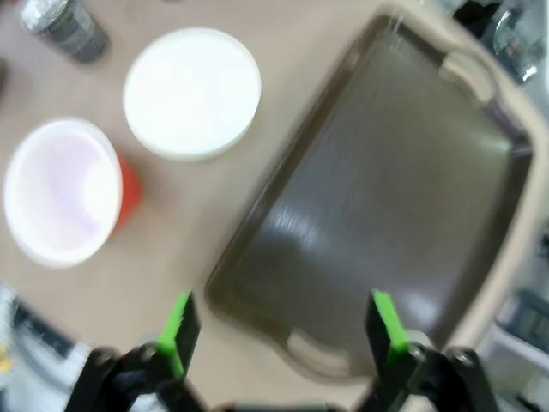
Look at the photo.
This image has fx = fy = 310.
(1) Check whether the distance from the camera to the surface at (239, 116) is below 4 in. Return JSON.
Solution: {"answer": false}
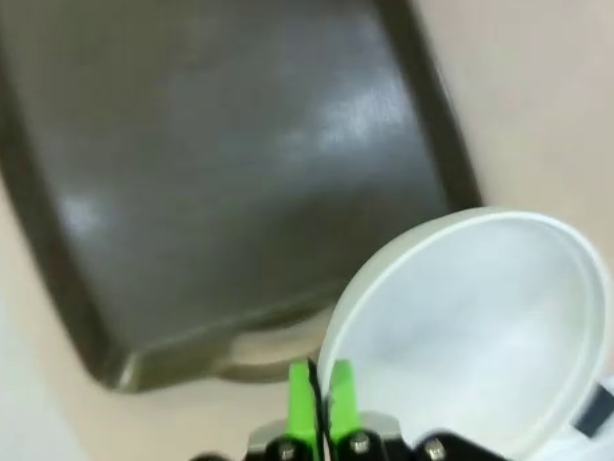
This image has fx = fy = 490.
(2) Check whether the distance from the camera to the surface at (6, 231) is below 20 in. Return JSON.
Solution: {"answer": true}
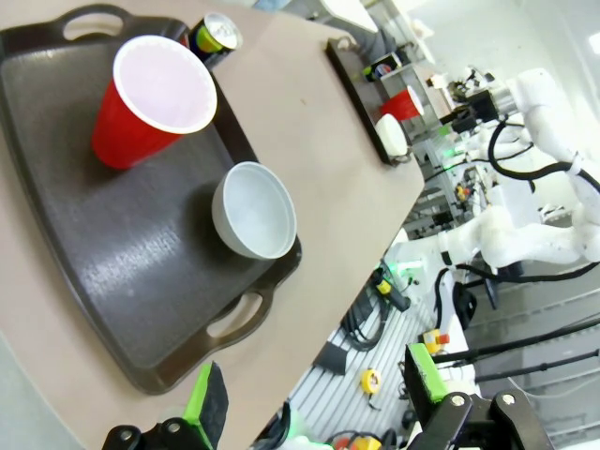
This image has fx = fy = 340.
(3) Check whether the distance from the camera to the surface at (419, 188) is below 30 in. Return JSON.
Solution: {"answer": false}
